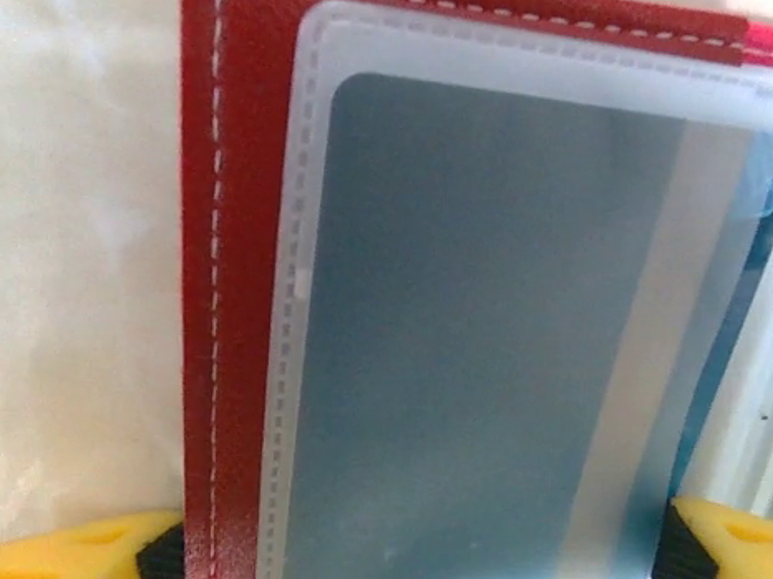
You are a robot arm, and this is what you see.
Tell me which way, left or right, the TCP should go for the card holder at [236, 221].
left

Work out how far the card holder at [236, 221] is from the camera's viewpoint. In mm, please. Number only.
69

